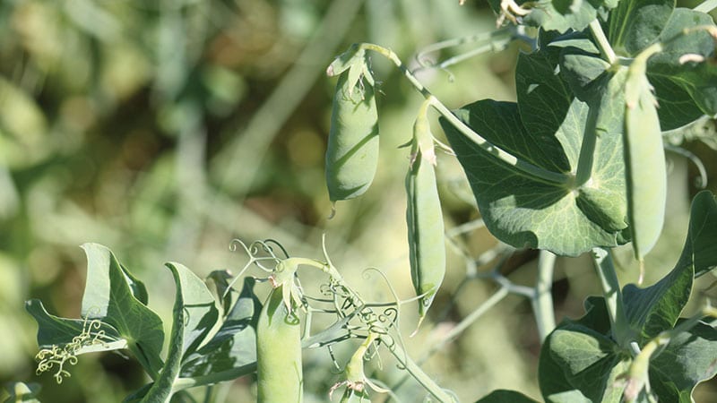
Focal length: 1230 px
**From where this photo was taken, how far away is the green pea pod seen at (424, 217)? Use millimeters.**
It's 413mm away.

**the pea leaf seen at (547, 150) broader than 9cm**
no

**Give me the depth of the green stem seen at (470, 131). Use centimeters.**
Looks like 42.0cm.

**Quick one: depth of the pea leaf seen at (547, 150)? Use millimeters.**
Around 463mm.

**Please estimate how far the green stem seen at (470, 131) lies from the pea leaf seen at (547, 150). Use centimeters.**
Around 5.5cm, point to point.

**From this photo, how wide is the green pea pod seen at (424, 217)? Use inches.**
0.5in wide.

